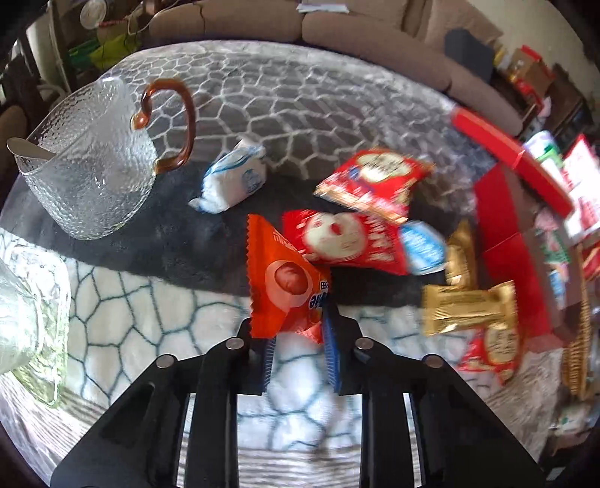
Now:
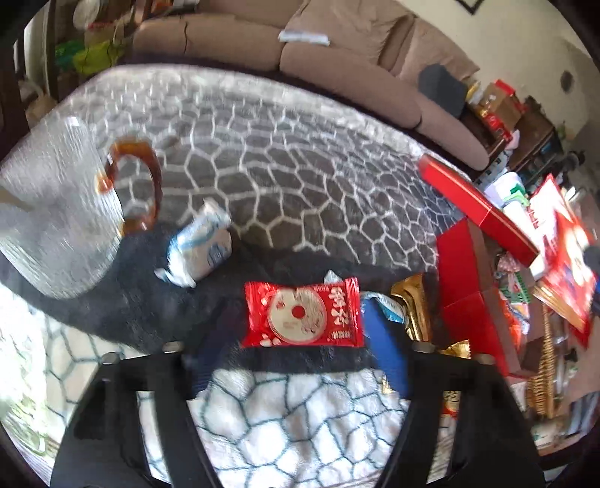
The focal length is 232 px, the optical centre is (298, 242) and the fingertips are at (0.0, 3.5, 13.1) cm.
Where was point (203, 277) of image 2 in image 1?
[238, 201]
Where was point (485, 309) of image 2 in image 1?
[526, 253]
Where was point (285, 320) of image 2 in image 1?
[321, 236]
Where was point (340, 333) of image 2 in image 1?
[381, 255]
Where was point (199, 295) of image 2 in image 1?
[234, 223]
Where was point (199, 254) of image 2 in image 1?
[233, 176]
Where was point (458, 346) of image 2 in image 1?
[499, 289]
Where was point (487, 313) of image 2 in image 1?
[529, 256]
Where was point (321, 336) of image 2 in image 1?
[360, 255]
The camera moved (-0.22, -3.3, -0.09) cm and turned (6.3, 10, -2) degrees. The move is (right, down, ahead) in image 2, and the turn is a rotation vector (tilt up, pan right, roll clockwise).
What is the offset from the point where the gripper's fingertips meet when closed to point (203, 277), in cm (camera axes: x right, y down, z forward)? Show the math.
Same point in image 1: (238, 201)
Lens distortion: small
Corrected for the turn = (238, 201) rotated by (-6.3, -10, 2) degrees = (195, 222)
Parallax in y = 222 - 277 = -55 px
Pixels from centre = 222 - 242 = -20 px
Depth = (focal length × move down - pixels from centre × move ahead) / parallax = (232 × (-3.3) - (-20) × (-0.09)) / (-55) = (-765.6 - 1.8) / (-55) = -767.4 / (-55) = 14.0 cm
Right of the camera ≈ -6.1 cm
Down from the camera ≈ 2.2 cm
From the fingertips = (right, down, depth) - fingertips = (-6.1, 2.2, 14.0) - (0.0, 3.5, 13.1) = (-6.1, -1.3, 0.9) cm
Would the fingertips close on that exact spot? no
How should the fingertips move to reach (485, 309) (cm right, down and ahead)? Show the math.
Same point in image 1: (526, 253)
Lens distortion: too large to triangulate
Depth ≈ 16.4 cm
Right of the camera ≈ 18.2 cm
Down from the camera ≈ 6.5 cm
From the fingertips = (right, down, depth) - fingertips = (18.2, 6.5, 16.4) - (0.0, 3.5, 13.1) = (18.2, 3.0, 3.3) cm
Would the fingertips close on that exact spot? no
